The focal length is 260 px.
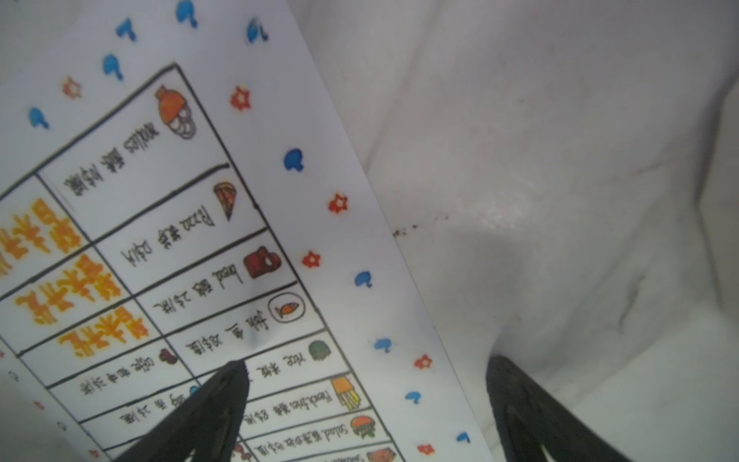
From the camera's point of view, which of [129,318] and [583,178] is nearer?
[583,178]

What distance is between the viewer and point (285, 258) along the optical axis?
9.4cm

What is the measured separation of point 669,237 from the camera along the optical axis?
0.076 m

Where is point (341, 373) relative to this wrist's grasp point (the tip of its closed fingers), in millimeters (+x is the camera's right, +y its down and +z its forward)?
(-10, 6, 11)

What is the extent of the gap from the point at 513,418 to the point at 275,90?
0.121 m

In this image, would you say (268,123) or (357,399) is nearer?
(268,123)

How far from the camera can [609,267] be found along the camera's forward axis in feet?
0.266

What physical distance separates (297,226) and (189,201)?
40 millimetres

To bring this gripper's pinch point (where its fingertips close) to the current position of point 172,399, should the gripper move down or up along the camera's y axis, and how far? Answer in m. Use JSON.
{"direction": "down", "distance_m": 0.027}

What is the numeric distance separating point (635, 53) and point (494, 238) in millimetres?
55

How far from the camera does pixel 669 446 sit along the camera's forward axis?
9.8 centimetres

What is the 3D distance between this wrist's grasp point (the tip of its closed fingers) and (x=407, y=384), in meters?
0.020

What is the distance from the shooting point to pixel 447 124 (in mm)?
75

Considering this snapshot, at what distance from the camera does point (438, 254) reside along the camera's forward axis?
8.6 centimetres

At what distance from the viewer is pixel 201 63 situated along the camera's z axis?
77 mm

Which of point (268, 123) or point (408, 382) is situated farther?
point (408, 382)

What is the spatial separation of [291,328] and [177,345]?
5.5 centimetres

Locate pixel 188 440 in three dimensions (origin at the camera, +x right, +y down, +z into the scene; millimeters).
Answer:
(-45, 52, 67)

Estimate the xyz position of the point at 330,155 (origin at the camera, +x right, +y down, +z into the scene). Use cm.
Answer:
(-1.1, -2.1, 8.1)

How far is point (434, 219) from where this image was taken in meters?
0.083

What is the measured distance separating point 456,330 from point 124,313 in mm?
137

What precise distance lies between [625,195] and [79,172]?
17.9cm

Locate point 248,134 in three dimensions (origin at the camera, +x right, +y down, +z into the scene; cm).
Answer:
(-3.7, -2.7, 8.2)

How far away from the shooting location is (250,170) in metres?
0.086

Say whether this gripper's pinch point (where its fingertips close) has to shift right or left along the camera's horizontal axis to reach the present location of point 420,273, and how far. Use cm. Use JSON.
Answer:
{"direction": "right", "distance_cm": 1.8}
